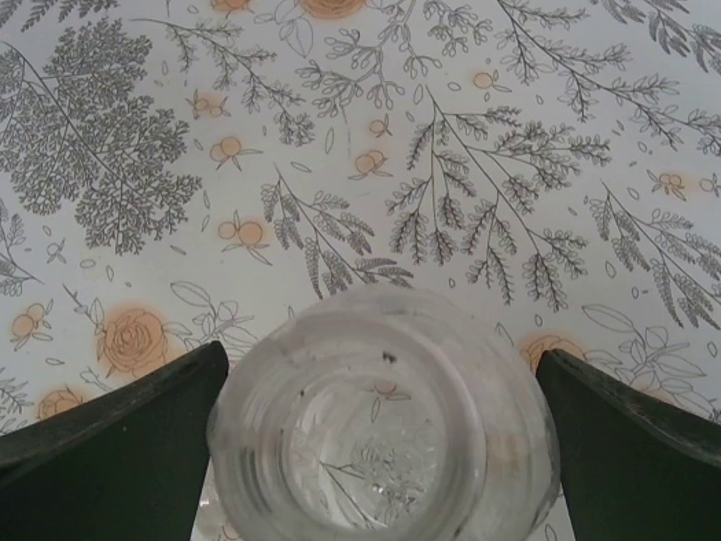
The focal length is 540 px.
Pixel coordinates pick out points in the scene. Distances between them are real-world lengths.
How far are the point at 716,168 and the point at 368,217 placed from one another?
0.151 meters

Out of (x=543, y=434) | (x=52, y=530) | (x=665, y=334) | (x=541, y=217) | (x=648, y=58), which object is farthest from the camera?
(x=648, y=58)

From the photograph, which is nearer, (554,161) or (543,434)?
(543,434)

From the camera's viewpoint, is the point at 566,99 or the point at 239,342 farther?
the point at 566,99

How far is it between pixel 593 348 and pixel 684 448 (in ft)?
0.441

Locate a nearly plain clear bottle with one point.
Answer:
(385, 457)

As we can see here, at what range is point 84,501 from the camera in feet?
0.268

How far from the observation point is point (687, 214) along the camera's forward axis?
218 millimetres

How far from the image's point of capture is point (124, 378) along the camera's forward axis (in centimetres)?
22.7

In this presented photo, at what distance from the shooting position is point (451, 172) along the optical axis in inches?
9.47

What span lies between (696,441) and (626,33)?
0.236m

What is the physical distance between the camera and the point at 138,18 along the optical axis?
300 millimetres

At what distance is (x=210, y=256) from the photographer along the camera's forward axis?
242 mm

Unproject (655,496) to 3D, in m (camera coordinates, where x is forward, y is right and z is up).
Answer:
(0.081, 0.047, -0.036)

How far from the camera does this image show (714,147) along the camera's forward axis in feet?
0.746

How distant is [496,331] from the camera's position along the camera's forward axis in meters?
0.212

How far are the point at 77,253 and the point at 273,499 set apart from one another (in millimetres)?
180

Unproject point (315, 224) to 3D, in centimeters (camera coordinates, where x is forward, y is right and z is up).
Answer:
(24.0, -2.0, 2.0)
